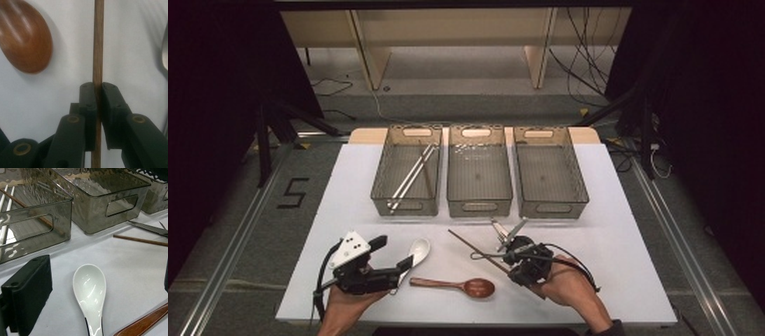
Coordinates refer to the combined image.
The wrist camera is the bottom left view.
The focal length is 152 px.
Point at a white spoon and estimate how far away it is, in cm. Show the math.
Location: (89, 289)
Edge pixels: (76, 299), (104, 299)
Size in pixels = 104 - 76 = 28 px
Actual size: about 3.4 cm
Distance = focal length * actual size / size in pixels = 152 * 3.4 / 28 = 18.5 cm
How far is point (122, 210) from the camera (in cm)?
31.2
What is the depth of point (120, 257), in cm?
25.4
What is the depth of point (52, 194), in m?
0.271
